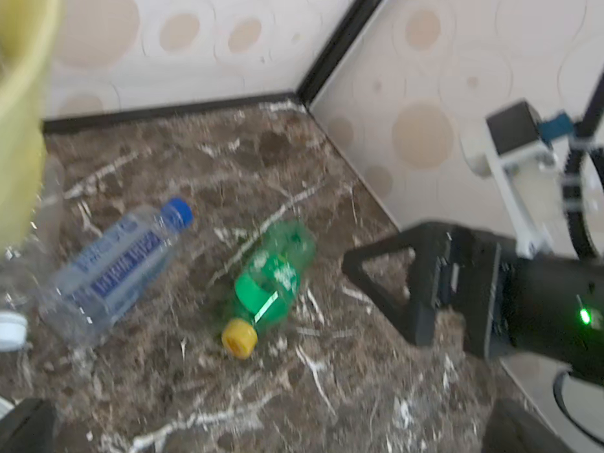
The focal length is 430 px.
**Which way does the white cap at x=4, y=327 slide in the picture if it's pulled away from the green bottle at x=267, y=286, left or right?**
left

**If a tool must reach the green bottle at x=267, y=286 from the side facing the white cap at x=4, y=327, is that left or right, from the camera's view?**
left

